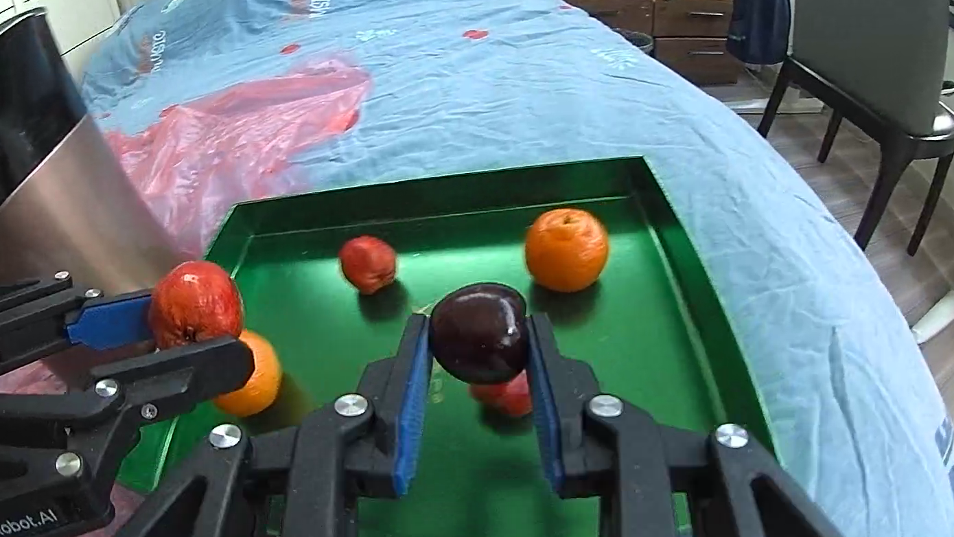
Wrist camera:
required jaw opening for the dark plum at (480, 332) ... 3 centimetres.
